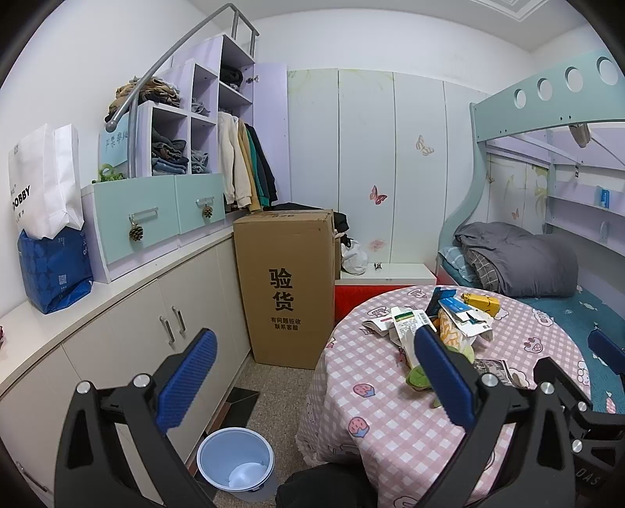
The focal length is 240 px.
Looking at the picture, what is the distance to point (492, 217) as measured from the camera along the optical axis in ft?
4.86

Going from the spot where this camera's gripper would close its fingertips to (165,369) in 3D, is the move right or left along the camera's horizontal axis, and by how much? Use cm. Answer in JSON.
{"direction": "left", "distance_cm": 5.6}

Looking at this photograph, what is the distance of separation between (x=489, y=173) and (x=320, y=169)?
4.297 ft

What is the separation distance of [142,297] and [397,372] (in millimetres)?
651

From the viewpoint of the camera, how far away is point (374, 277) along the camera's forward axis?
1.48 meters

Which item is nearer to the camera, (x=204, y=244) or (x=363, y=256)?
(x=204, y=244)

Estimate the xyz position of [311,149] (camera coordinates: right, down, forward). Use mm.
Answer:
(-17, -780, 1549)

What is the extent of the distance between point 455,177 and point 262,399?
1.88m

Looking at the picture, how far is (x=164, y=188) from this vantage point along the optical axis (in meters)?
0.72

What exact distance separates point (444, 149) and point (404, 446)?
1.78 m

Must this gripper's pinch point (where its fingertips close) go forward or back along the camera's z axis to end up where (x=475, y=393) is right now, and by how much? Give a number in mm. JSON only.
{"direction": "back", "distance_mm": 72}

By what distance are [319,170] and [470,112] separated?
128.2 centimetres

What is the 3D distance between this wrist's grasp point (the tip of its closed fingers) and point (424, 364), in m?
0.06

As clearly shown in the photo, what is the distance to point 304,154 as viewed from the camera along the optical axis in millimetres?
1566

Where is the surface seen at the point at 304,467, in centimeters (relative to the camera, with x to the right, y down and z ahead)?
(-4.0, 80.0, 67.3)

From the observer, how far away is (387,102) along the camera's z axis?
1368 millimetres

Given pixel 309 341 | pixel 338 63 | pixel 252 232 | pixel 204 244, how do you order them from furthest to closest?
1. pixel 338 63
2. pixel 309 341
3. pixel 252 232
4. pixel 204 244

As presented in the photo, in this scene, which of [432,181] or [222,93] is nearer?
[222,93]

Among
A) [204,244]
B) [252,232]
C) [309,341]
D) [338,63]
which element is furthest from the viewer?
[338,63]

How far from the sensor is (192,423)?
0.69m

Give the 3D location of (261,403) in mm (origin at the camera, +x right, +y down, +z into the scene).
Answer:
(-260, 698, 1008)

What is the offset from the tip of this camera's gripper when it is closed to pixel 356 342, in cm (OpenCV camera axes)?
(7.6, 11.3, 28.2)

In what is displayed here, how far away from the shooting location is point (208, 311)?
894 mm

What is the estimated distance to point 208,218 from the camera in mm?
1016

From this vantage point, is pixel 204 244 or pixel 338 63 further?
pixel 338 63

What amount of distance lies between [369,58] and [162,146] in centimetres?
154.5

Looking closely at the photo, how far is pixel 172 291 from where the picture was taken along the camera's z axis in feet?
2.23
